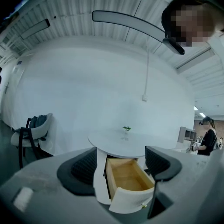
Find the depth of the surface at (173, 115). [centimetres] 100.2 cm.
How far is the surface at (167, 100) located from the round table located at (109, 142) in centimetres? 131.0 cm.
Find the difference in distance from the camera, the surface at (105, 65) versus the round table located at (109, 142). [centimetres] 50.1 cm.
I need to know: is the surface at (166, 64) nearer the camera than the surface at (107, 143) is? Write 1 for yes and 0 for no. 0
